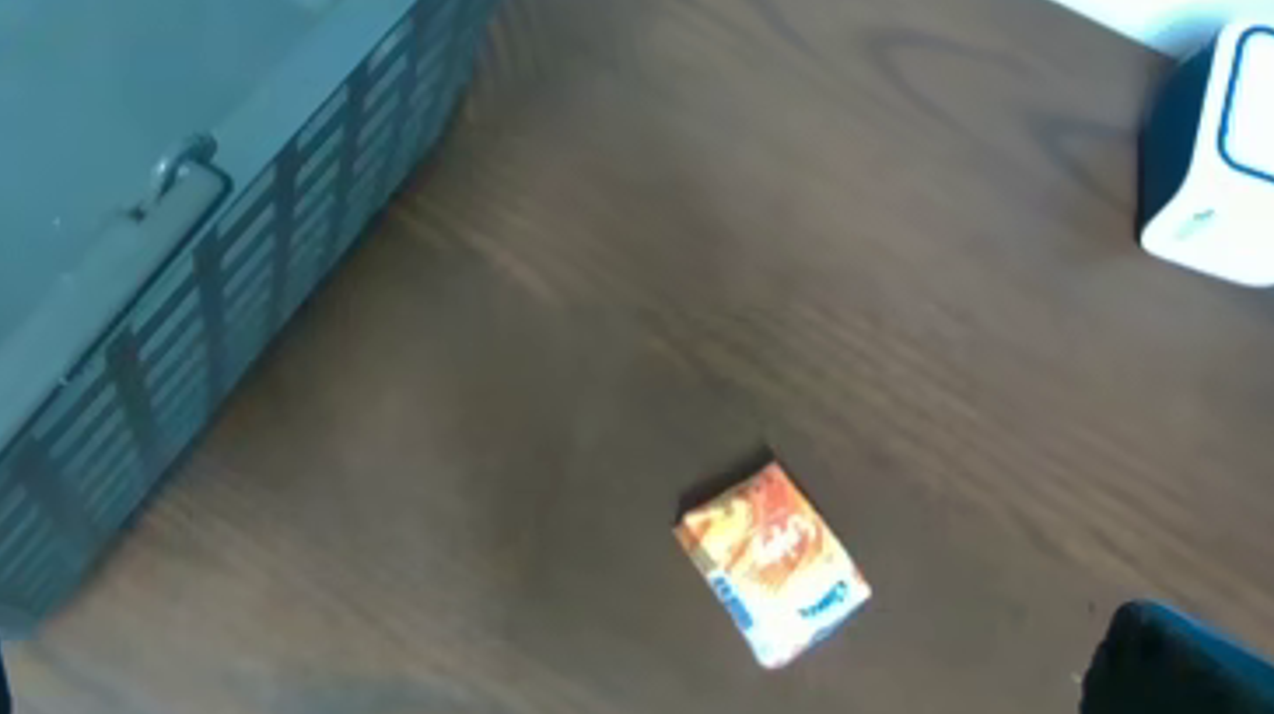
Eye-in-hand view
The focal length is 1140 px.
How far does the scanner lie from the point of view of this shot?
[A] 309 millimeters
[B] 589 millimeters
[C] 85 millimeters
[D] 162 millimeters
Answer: [B] 589 millimeters
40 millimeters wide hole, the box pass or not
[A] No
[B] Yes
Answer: [A] No
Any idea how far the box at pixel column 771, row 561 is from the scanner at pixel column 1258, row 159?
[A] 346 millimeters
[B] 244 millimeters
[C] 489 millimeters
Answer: [A] 346 millimeters
